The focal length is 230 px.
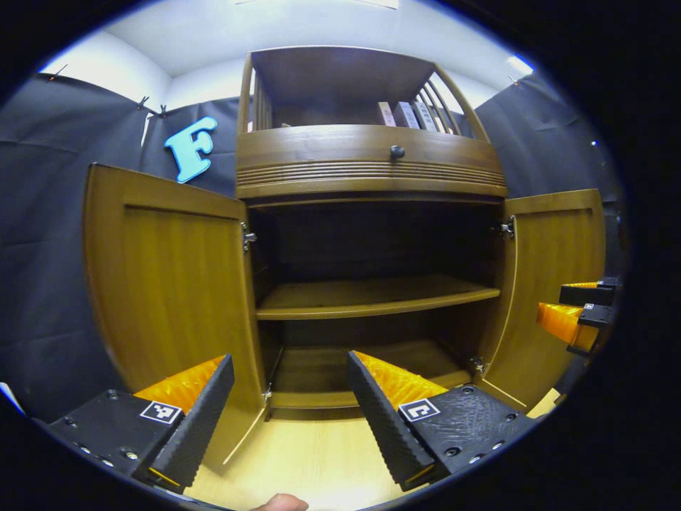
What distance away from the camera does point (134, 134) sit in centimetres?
50.9

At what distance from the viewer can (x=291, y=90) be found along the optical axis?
58.1 cm

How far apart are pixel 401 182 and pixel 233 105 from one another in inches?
38.31

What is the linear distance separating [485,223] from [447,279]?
0.663ft

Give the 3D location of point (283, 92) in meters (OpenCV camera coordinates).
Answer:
(-0.159, -0.653, 0.584)

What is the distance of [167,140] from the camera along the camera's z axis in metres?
0.670

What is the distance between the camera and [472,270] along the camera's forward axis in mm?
527

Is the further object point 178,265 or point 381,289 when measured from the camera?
point 381,289

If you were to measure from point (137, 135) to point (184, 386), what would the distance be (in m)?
1.097

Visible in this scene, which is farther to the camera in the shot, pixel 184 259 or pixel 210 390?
pixel 184 259

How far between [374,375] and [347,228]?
0.599 metres

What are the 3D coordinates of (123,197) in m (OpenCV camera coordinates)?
(-0.154, -0.050, 0.102)

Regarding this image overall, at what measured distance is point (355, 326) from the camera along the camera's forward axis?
2.414 ft

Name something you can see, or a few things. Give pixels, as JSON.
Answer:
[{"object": "pale floor", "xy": [311, 461]}]

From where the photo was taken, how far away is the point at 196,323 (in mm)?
200

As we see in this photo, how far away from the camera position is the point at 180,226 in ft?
0.597

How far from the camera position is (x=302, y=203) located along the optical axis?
0.356m

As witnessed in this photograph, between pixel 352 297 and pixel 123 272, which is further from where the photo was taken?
pixel 352 297
